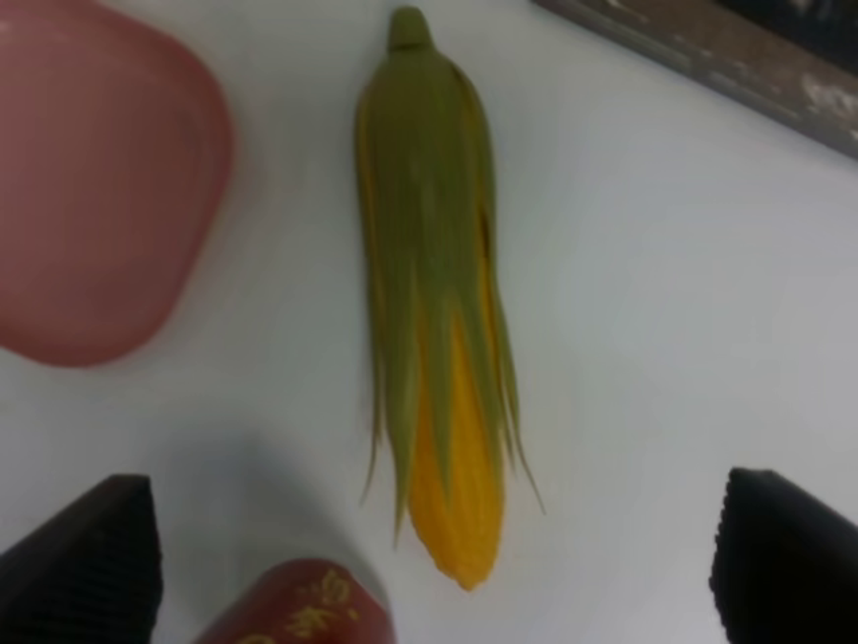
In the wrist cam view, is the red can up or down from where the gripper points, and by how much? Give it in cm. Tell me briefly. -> 11.6 centimeters down relative to the gripper axis.
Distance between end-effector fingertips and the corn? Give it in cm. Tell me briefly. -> About 15.1 centimeters from the corn.
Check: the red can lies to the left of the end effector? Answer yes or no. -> Yes
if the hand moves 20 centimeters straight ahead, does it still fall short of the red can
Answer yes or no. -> No
